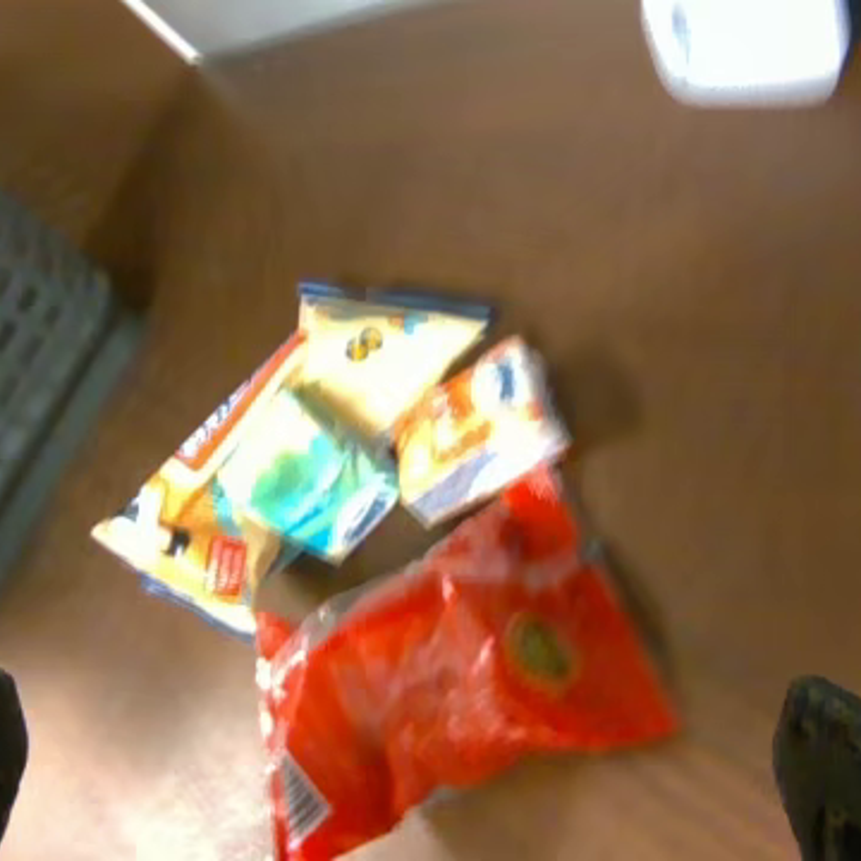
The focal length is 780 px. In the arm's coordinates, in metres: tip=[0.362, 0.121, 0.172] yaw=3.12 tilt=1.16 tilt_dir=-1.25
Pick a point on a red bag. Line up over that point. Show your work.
Red bag: pixel (469, 666)
Going straight down, the gripper lands at: (809, 859)
Offset right in the image: about -0.083 m
Offset up in the image: about 0.060 m
Image right, in the arm's axes = (cos(yaw), sin(yaw)) = (cos(3.12), sin(3.12)) = (-1.000, 0.022)
Image up, in the arm's axes = (-sin(yaw), cos(yaw)) = (-0.022, -1.000)
Move = offset right * image right + offset up * image up = -0.083 * (-1.000, 0.022) + 0.060 * (-0.022, -1.000) = (0.082, -0.062) m
Goal = tip + move = (0.362, 0.121) + (0.082, -0.062) = (0.444, 0.059) m
Distance to move = sqrt(0.082^2 + (-0.062)^2) = 0.103 m
Already lined up (within 0.02 m)? 0.103 >= 0.02, so no
